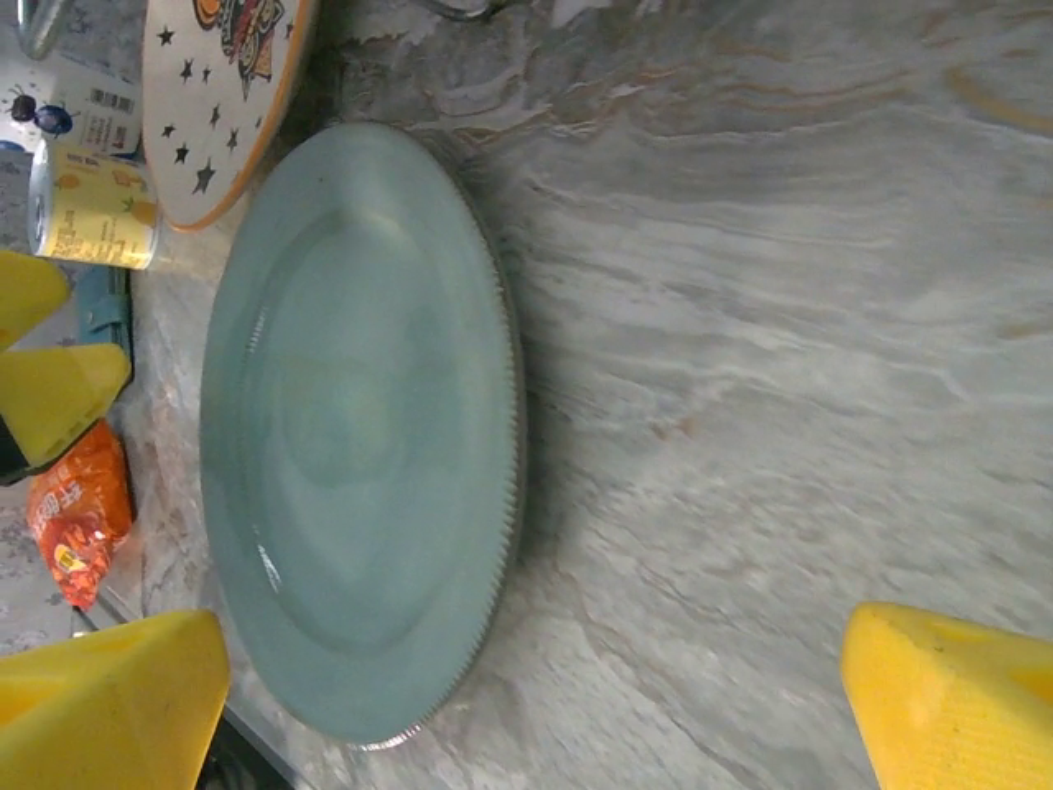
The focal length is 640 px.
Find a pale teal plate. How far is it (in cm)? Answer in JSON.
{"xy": [354, 428], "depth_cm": 25.5}
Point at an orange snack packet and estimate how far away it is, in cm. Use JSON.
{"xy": [74, 511], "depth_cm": 44.7}
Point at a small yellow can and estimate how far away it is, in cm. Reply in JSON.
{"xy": [99, 204], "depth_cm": 40.9}
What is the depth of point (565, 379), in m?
0.183
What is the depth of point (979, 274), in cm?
11.5
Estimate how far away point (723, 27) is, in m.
0.152
